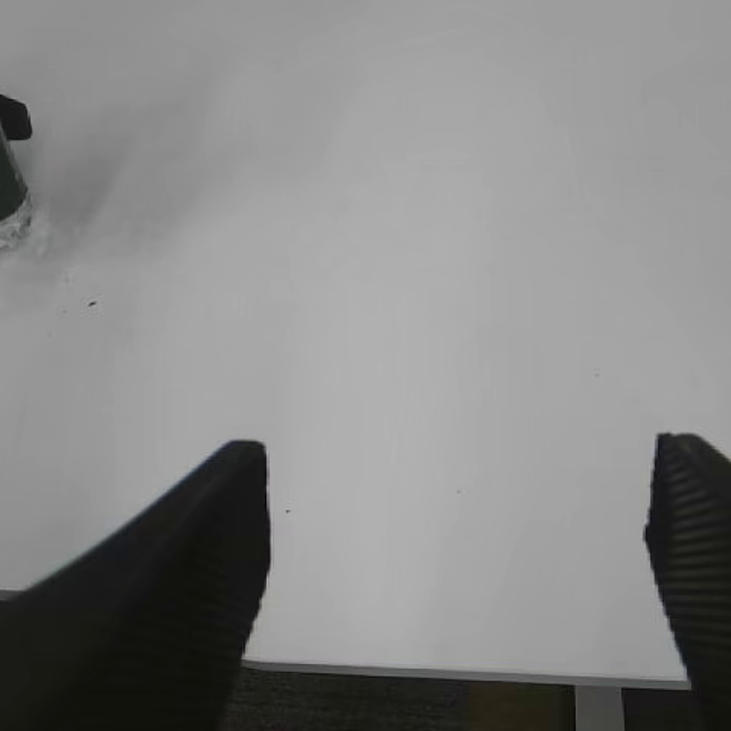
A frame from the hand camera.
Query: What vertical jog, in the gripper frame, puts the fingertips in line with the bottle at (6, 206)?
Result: 0.030 m down
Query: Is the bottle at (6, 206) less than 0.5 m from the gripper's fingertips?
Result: yes
